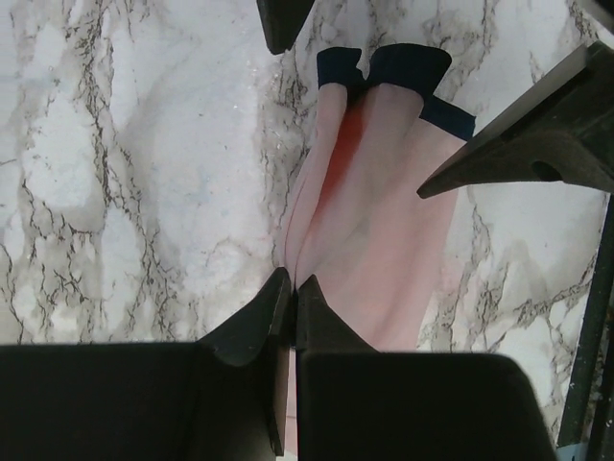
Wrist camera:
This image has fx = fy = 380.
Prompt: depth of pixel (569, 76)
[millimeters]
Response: Maybe 84 mm.

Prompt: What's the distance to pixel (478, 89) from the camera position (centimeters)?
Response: Depth: 22.4 cm.

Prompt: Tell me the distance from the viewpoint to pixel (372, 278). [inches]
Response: 8.5 in.

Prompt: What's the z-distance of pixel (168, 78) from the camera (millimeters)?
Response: 221 mm from the camera.

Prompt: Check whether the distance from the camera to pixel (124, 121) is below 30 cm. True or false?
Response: True

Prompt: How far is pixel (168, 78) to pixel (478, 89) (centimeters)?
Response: approx 18.5 cm

